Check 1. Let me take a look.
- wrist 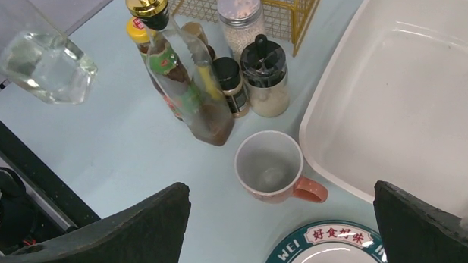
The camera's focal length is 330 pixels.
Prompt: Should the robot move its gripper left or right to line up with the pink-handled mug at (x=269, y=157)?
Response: left

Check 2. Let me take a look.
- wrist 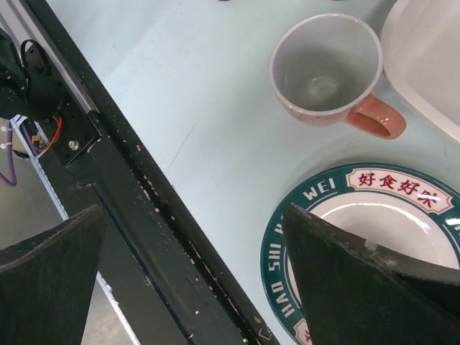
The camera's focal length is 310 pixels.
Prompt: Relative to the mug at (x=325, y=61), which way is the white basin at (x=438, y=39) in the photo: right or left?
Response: right

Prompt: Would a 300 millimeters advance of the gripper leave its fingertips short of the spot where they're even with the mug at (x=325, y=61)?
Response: no

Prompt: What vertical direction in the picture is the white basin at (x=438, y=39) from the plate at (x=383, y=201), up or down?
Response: up

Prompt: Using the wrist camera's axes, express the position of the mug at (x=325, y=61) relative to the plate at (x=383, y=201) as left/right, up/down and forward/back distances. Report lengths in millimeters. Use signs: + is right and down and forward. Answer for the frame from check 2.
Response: -58, -133, -6

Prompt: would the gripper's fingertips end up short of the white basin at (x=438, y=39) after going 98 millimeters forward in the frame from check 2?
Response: yes

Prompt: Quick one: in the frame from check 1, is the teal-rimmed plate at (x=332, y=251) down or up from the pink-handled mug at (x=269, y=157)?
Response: down

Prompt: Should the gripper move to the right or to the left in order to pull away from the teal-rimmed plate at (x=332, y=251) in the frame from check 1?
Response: left

